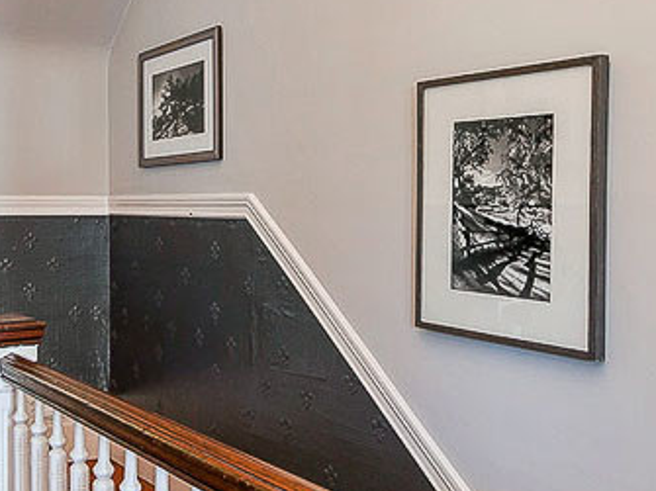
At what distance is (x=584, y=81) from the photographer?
74.4 inches

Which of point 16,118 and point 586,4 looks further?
point 16,118

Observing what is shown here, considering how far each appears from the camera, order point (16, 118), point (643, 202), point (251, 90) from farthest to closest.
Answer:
point (16, 118) > point (251, 90) > point (643, 202)

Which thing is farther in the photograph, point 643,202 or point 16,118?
point 16,118

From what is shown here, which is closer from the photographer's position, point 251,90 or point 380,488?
point 380,488

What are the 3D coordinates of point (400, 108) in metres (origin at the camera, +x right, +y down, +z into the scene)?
(0.17, -0.35, 2.31)

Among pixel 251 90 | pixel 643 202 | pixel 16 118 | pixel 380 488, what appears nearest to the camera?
pixel 643 202

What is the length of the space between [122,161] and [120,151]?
1.9 inches

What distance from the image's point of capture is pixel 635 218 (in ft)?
6.01

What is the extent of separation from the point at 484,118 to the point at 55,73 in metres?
2.29

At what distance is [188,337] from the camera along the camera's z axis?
10.7ft

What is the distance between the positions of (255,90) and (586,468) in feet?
4.98

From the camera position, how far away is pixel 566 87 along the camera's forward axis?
6.29ft

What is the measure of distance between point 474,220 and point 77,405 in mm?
989

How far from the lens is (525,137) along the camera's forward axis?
6.53 ft

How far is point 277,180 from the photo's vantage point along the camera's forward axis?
276 cm

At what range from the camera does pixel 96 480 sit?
1.74 m

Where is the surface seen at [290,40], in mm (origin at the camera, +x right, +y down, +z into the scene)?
(-123, -627, 2666)

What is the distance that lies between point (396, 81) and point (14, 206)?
2.05 meters

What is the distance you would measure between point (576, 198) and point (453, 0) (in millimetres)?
585

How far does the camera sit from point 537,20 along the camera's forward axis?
1983 mm

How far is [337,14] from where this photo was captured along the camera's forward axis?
2.49m

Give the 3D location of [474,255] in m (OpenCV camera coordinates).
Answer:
(0.32, 0.02, 2.10)
